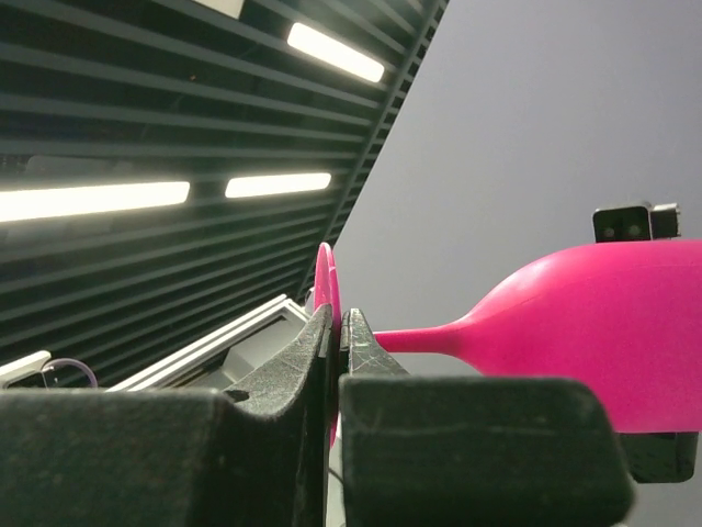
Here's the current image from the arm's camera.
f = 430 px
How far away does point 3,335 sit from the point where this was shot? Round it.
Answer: 254 cm
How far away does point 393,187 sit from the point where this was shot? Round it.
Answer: 84 cm
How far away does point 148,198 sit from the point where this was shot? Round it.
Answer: 252 cm
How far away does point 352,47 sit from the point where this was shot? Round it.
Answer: 313 cm
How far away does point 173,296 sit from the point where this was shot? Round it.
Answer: 346 cm
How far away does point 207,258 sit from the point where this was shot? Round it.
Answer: 349 cm
